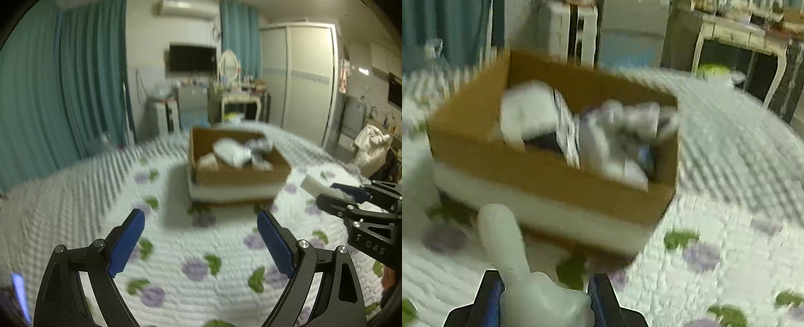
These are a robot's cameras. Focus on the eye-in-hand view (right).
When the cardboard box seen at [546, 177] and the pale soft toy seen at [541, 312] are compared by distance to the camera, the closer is the pale soft toy.
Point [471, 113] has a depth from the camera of 35 cm.
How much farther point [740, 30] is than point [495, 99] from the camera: 144 cm.
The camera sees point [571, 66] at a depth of 40 cm.
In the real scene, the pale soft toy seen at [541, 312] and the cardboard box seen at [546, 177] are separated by 17 cm, point to point.
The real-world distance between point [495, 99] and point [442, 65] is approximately 135 cm.
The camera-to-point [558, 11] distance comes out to 158 cm.
